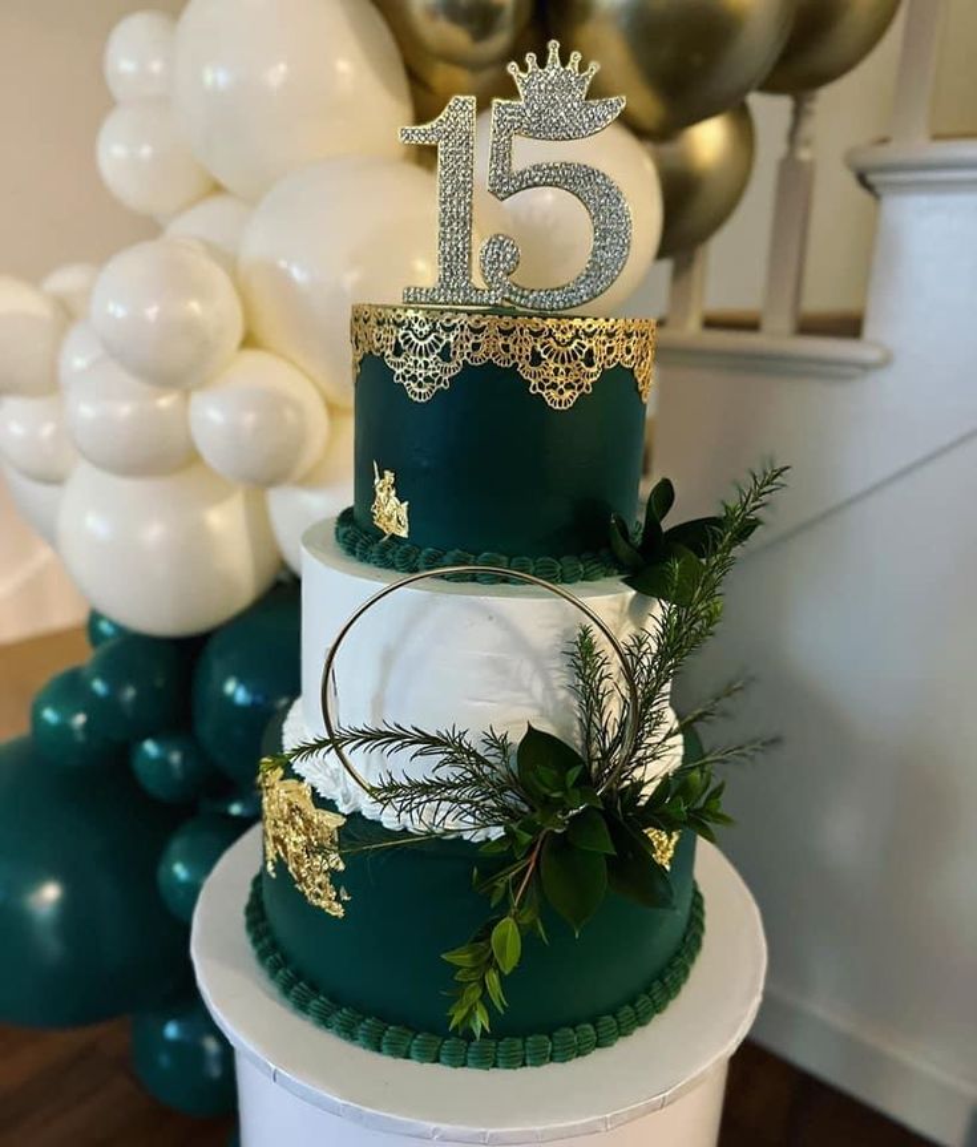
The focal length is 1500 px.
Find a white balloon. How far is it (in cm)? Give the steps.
Position in the image: (334, 258)
Opposite edges: (273, 348), (398, 162)
Size in pixels = sqrt((398 - 273)**2 + (348 - 162)**2) = 224 px
True size ~ 14.9 cm
Distance = focal length * true size / size in pixels = 1500 * 14.9 / 224 = 99.8 cm
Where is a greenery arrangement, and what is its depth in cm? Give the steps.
Position in the image: (588, 782)
Opposite edges: (452, 1029), (775, 467)
Size in pixels = sqrt((775 - 452)**2 + (1029 - 467)**2) = 648 px
True size ~ 35.8 cm
Distance = focal length * true size / size in pixels = 1500 * 35.8 / 648 = 82.9 cm
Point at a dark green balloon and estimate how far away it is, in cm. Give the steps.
Position in the image: (246, 681)
Opposite edges: (219, 766), (278, 588)
Size in pixels = sqrt((278 - 219)**2 + (766 - 588)**2) = 188 px
True size ~ 13.8 cm
Distance = focal length * true size / size in pixels = 1500 * 13.8 / 188 = 110.1 cm
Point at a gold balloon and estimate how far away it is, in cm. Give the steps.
Position in the image: (703, 177)
Opposite edges: (666, 257), (741, 104)
Size in pixels = sqrt((741 - 666)**2 + (257 - 104)**2) = 170 px
True size ~ 14.2 cm
Distance = focal length * true size / size in pixels = 1500 * 14.2 / 170 = 125.3 cm
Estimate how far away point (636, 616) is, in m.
0.87
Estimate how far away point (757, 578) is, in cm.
130.4
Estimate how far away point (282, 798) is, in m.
0.90
